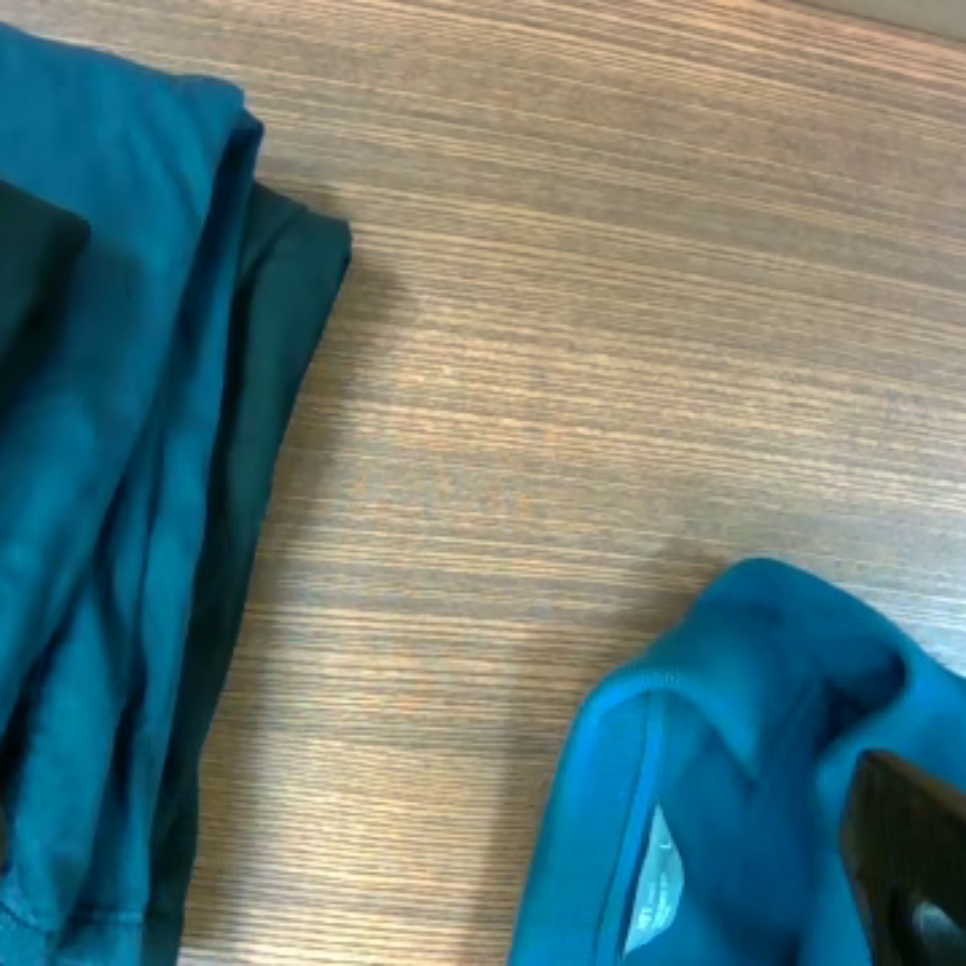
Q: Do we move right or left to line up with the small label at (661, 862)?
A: right
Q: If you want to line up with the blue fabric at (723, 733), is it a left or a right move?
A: right
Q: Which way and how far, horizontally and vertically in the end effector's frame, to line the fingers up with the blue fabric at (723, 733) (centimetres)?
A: 8.7 cm to the right; 10.5 cm down
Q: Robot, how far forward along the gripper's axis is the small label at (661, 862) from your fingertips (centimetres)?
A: roughly 12.0 cm
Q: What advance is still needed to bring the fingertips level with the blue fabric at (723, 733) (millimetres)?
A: roughly 126 mm
